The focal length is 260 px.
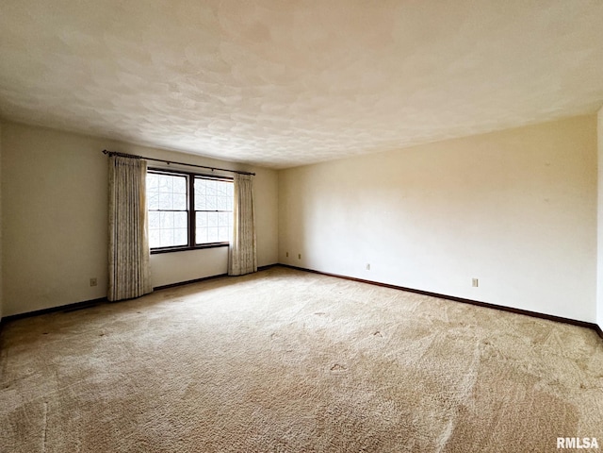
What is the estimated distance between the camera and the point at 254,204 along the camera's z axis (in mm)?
6027

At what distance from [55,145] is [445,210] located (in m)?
5.77

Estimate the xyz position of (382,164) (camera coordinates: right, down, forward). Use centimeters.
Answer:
(153, -116, 484)

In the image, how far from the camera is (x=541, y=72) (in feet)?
6.91

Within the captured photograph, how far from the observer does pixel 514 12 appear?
1.48 meters

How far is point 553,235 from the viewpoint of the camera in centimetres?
329

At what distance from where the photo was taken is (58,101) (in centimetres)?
263

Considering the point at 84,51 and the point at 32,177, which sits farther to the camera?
the point at 32,177

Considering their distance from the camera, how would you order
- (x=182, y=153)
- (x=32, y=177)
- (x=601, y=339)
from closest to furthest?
(x=601, y=339) < (x=32, y=177) < (x=182, y=153)

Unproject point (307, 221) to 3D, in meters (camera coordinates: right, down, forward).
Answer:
(0.14, -0.12, 6.12)

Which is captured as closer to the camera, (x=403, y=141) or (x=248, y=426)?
(x=248, y=426)

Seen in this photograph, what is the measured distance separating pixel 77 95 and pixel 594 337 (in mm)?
5917

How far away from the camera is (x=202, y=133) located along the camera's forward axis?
371 centimetres

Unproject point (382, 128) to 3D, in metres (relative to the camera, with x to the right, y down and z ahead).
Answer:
(1.12, -1.33, 3.54)

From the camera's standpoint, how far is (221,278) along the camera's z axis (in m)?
5.41

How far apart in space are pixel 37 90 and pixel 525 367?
5071 millimetres

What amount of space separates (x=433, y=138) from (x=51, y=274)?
5.86 meters

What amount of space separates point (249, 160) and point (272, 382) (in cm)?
448

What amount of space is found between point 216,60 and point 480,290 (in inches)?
173

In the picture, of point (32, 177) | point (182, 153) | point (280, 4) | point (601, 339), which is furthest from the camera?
point (182, 153)

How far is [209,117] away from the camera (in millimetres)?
3104

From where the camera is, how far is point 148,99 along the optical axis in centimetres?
262

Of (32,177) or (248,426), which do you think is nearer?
(248,426)
